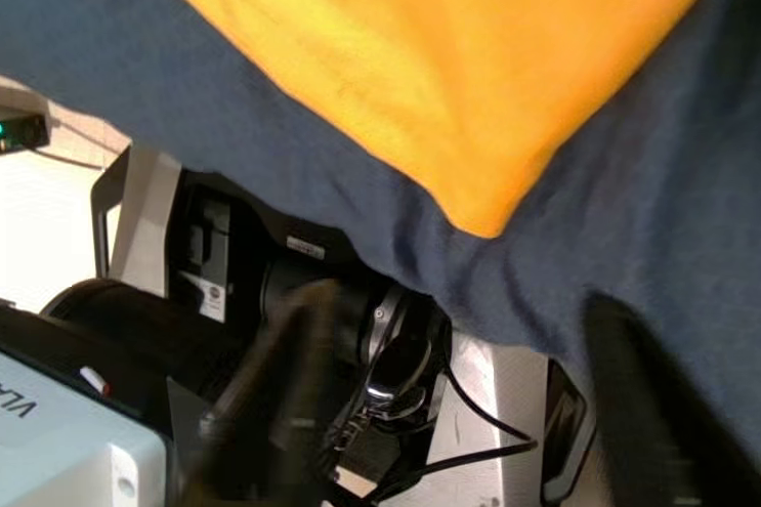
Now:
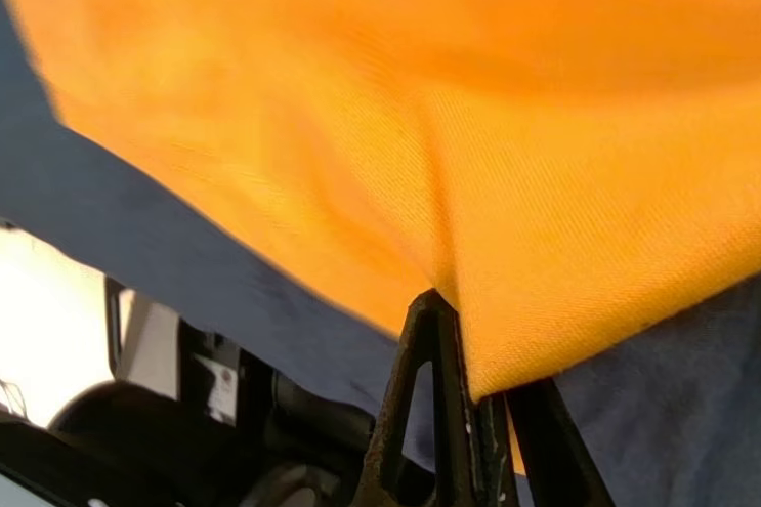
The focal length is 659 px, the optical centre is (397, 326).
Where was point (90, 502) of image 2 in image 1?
[81, 370]
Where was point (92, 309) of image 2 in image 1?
[79, 240]
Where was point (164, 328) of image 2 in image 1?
[152, 242]
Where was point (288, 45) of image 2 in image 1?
out of view
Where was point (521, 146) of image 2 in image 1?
out of view
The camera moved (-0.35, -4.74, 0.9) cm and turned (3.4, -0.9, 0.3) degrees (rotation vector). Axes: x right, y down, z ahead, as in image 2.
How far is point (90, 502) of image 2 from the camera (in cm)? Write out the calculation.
Same point in image 1: (81, 370)
Lens distortion: small
Without the rotation = (81, 370) rotated by (-3.4, 0.9, -0.3) degrees = (92, 411)
Shift in y = 411 - 502 = -91 px
Pixels from centre = 411 - 326 = 85 px
Depth = (focal length × move down - pixels from centre × move ahead) / shift = (659 × (-4.74) - 85 × 0.9) / (-91) = (-3123.66 - 76.5) / (-91) = -3200.16 / (-91) = 35.2 cm
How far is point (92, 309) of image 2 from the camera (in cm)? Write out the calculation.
Same point in image 1: (79, 240)
Lens distortion: small
Without the rotation = (79, 240) rotated by (-3.4, 0.9, -0.3) degrees = (93, 282)
Shift in y = 282 - 309 = -27 px
Pixels from centre = 282 - 326 = -44 px
Depth = (focal length × move down - pixels from centre × move ahead) / shift = (659 × (-4.74) - (-44) × 0.9) / (-27) = (-3123.66 - (-39.6)) / (-27) = -3084.06 / (-27) = 114.2 cm
